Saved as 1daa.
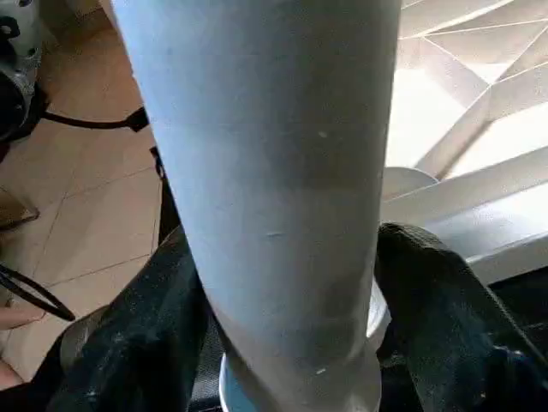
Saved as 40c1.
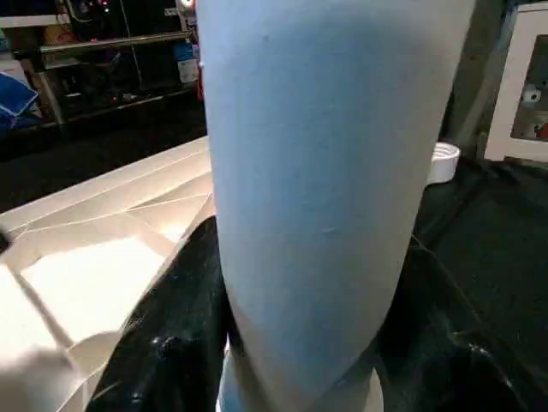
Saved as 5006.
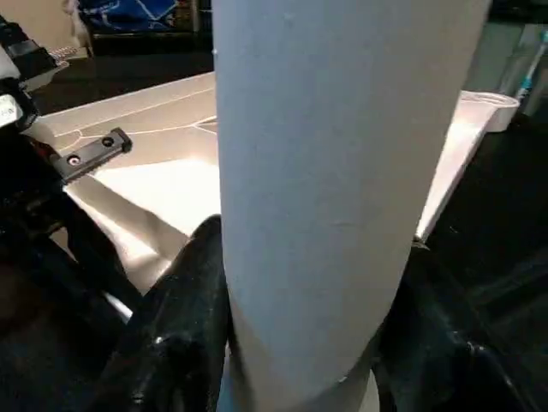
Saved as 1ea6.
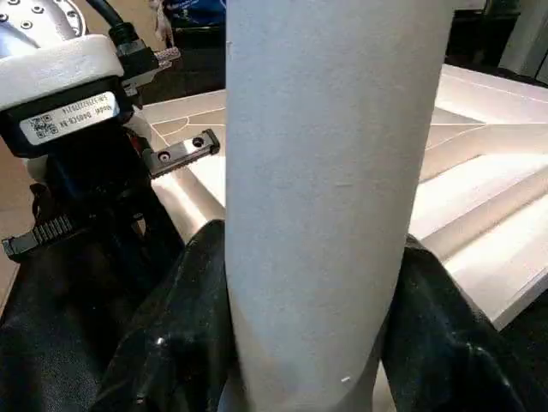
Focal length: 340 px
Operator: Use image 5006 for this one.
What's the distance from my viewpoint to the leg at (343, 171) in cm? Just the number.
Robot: 4.8
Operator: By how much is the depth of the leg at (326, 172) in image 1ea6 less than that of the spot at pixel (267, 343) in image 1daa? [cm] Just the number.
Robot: 2.1
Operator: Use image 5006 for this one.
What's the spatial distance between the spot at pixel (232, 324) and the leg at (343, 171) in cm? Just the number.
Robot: 4.3
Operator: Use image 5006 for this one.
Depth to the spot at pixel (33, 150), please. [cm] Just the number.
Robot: 17.4
